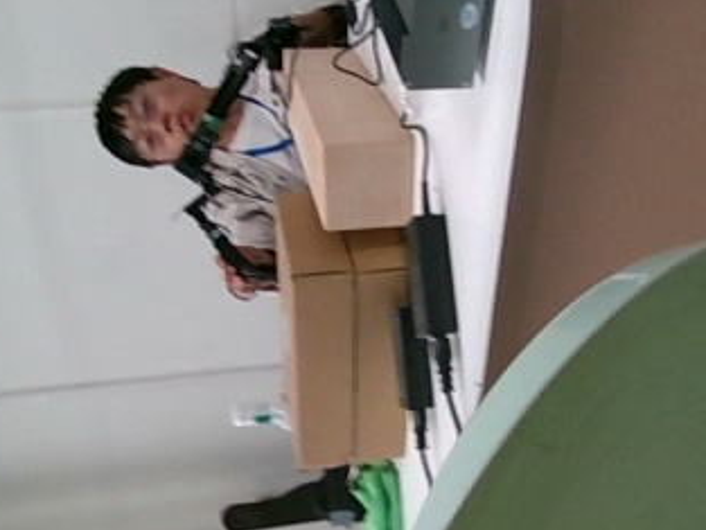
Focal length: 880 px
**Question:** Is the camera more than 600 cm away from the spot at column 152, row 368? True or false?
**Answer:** False

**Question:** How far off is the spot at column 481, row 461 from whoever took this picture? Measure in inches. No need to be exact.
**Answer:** 6 in

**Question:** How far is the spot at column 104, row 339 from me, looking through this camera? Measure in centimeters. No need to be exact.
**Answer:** 242 cm

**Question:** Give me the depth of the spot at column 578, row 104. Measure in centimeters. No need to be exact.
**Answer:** 45 cm

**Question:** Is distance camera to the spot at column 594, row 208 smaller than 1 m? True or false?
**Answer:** True

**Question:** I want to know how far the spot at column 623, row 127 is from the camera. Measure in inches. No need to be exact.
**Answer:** 16 in

